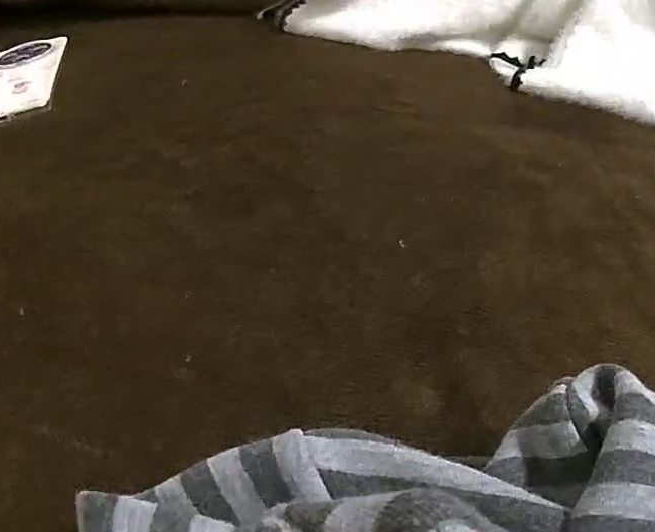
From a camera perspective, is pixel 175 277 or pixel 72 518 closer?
pixel 72 518

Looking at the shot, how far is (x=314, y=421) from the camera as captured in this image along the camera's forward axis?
19.6cm

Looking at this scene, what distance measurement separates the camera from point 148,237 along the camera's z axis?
0.276 meters

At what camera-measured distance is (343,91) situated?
41.3 centimetres

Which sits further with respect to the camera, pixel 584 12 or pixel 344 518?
pixel 584 12

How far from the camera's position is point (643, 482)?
0.427 ft

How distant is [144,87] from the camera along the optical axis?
0.416 meters

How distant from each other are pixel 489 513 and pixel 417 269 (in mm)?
142

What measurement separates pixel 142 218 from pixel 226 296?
75 millimetres

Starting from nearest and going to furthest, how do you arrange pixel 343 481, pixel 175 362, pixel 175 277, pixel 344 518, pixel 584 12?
1. pixel 344 518
2. pixel 343 481
3. pixel 175 362
4. pixel 175 277
5. pixel 584 12

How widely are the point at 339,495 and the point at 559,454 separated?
59 millimetres

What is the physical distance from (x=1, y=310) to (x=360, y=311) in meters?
0.155

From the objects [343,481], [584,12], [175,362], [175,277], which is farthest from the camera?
[584,12]

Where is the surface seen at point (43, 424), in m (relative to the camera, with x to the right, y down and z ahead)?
(-0.101, 0.047, 0.194)

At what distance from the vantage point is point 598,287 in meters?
0.258

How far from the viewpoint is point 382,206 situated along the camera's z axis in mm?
299

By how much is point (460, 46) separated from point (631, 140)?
6.79 inches

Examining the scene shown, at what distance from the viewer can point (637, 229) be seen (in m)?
0.301

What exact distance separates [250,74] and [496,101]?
175 mm

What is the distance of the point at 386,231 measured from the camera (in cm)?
28.2

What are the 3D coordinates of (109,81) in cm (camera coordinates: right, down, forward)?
(-16.8, -14.2, 42.8)

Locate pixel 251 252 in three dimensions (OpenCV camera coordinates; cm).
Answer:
(-3.3, -0.6, 26.7)

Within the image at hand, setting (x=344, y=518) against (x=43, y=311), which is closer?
(x=344, y=518)
